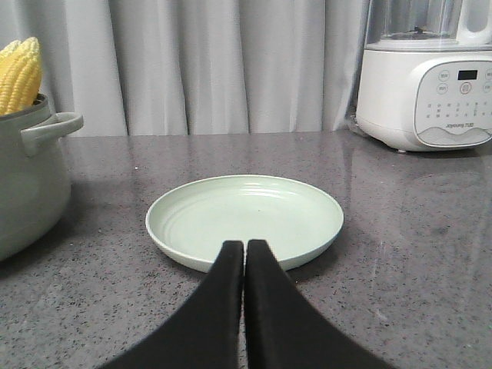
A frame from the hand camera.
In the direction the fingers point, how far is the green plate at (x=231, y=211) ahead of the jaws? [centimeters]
I'd say 28.3 centimeters.
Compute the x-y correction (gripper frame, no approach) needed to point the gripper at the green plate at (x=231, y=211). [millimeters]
It's 17 millimeters to the left and 123 millimeters down in the gripper's frame.
